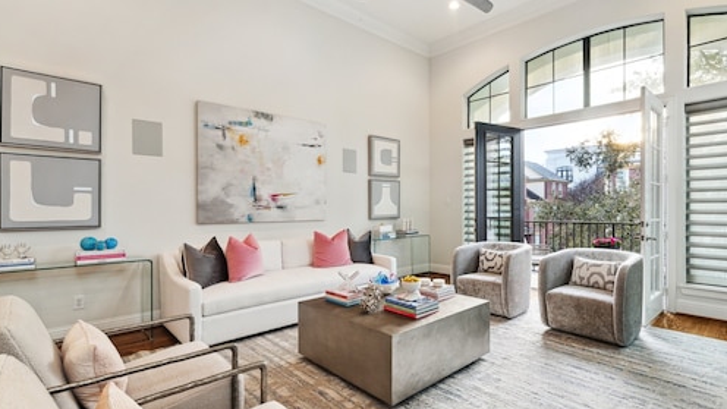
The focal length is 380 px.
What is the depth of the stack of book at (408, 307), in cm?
258.2
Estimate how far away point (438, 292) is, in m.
2.873
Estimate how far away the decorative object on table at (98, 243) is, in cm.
332.2
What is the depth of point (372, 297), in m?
2.670
